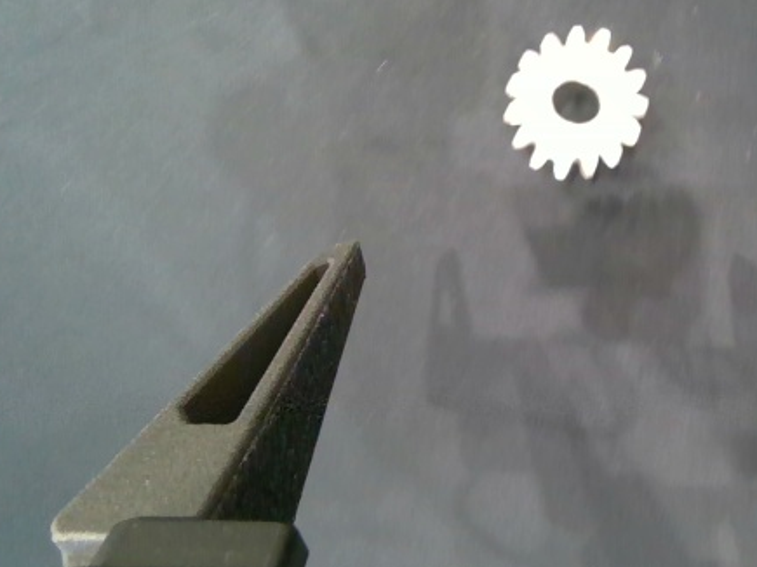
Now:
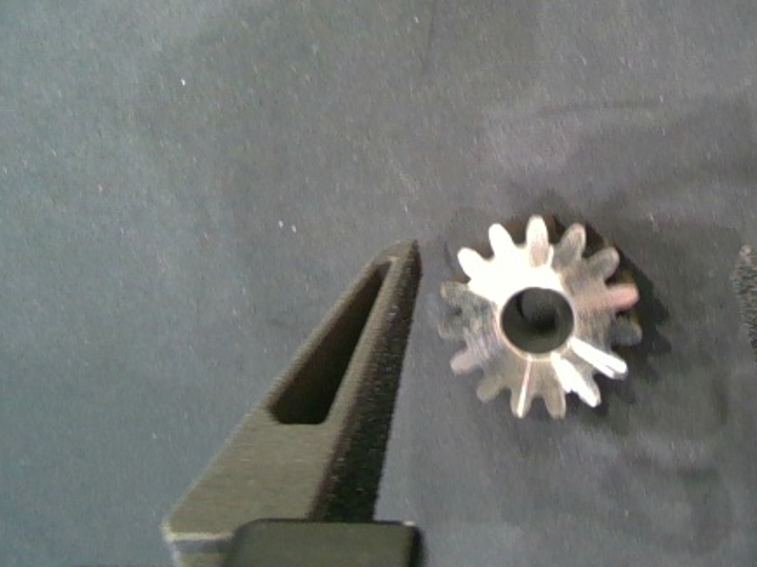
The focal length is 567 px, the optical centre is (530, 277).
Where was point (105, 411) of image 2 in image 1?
[231, 216]
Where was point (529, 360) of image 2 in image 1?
[570, 125]
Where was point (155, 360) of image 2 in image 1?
[274, 173]
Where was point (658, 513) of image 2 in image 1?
[659, 287]
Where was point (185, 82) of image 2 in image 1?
out of view
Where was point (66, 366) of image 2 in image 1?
[204, 180]
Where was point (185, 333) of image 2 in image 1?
[299, 150]
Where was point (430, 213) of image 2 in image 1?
[492, 52]
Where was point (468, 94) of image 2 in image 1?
out of view
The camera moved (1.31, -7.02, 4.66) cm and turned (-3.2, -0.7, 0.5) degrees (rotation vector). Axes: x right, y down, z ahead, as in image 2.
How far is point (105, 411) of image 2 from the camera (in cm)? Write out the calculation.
Same point in image 1: (231, 216)
Lens distortion: small
Without the rotation = (231, 216) rotated by (3.2, 0.7, -0.5) degrees = (237, 187)
Parallax in y = 187 - 411 = -224 px
Pixels from centre = 187 - 277 = -90 px
Depth = (focal length * move down - pixels from centre * move ahead) / parallax = (567 * (-7.02) - (-90) * 4.66) / (-224) = (-3980.34 - (-419.4)) / (-224) = -3560.94 / (-224) = 15.9 cm
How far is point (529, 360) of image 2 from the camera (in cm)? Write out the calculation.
Same point in image 1: (570, 125)
Lens distortion: small
Without the rotation = (570, 125) rotated by (3.2, 0.7, -0.5) degrees = (576, 90)
Parallax in y = 90 - 360 = -270 px
Pixels from centre = 90 - 277 = -187 px
Depth = (focal length * move down - pixels from centre * move ahead) / parallax = (567 * (-7.02) - (-187) * 4.66) / (-270) = (-3980.34 - (-871.42)) / (-270) = -3108.92 / (-270) = 11.5 cm
